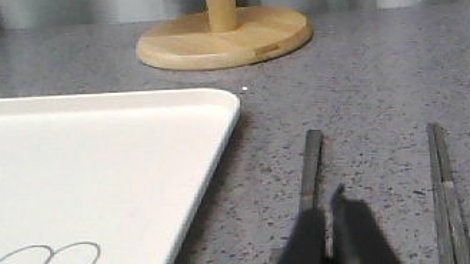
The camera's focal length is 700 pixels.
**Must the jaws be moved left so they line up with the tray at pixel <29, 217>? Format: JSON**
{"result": true}

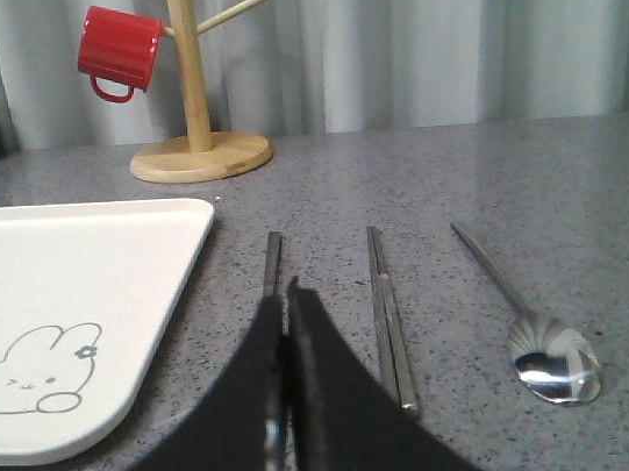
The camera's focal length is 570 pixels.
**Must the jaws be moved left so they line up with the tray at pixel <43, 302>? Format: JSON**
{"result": true}

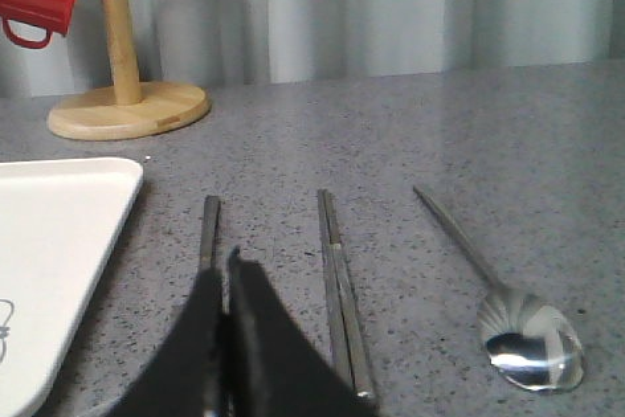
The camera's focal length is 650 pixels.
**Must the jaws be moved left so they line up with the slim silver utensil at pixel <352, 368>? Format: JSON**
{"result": false}

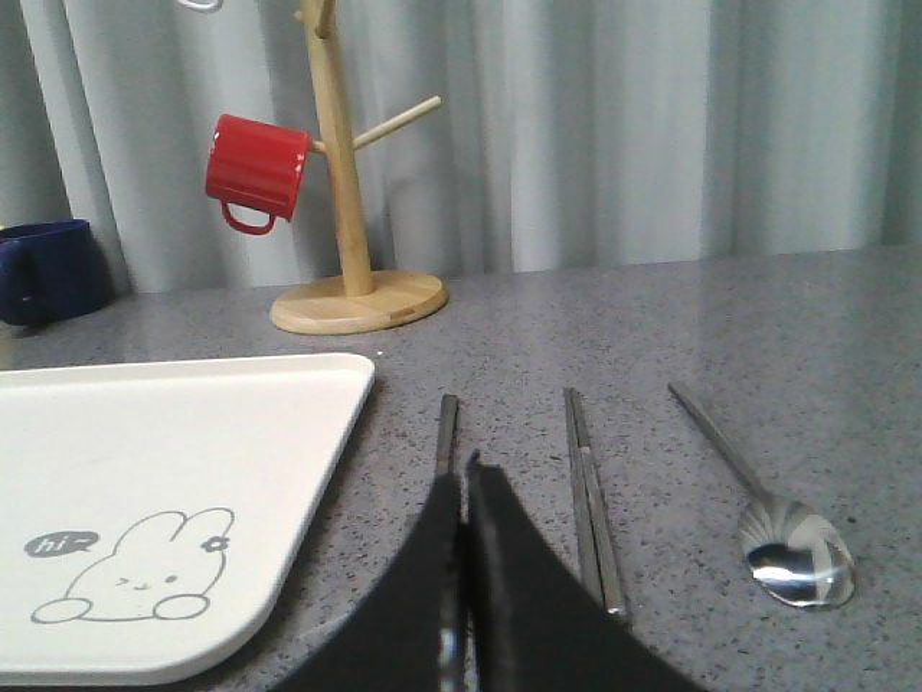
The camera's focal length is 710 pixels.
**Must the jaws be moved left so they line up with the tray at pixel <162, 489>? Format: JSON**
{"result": true}

